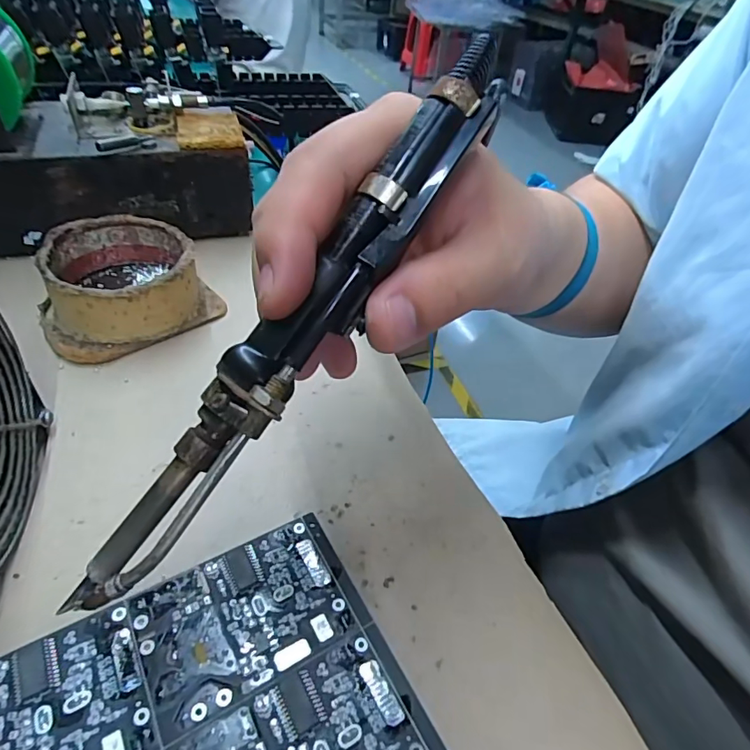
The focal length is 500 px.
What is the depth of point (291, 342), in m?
0.134
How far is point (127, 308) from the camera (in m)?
0.284
